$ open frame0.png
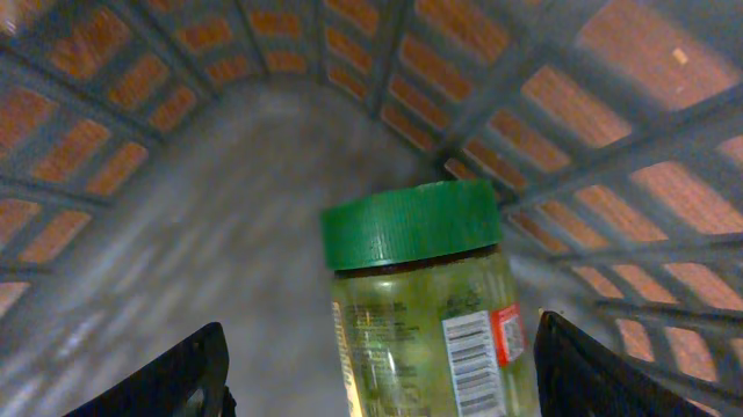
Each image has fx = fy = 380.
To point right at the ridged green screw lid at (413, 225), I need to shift 1cm to the right and 2cm up.
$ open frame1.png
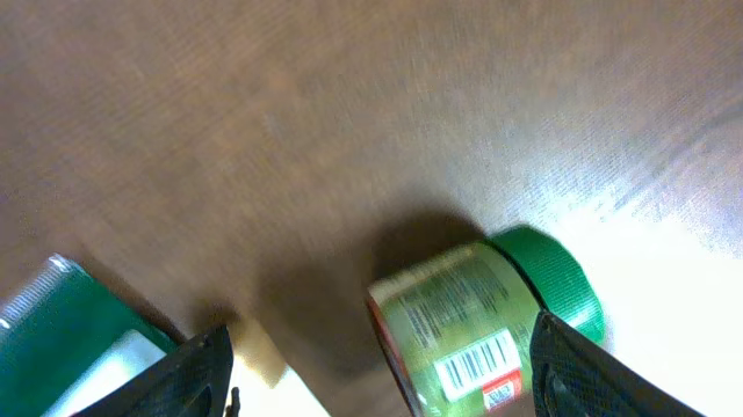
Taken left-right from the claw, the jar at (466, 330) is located 4cm to the right.
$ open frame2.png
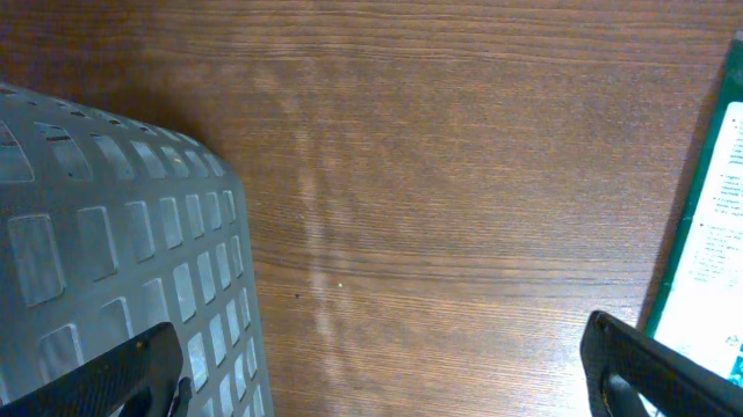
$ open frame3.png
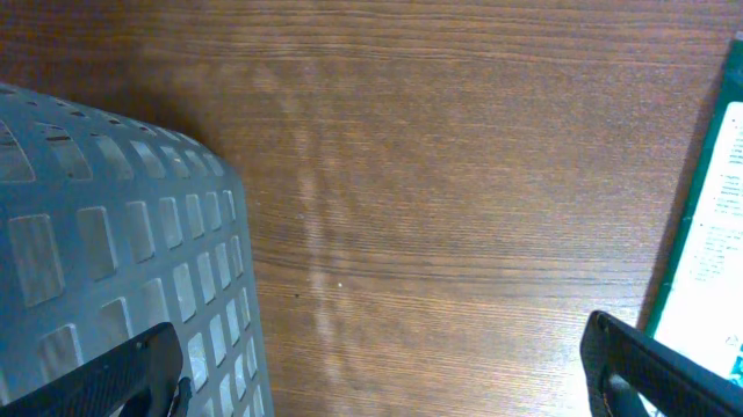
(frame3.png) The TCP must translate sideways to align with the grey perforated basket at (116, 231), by 10cm to the left.
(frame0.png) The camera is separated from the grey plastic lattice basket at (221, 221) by 18cm.
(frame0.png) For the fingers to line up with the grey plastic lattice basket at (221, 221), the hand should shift 7cm to the left.
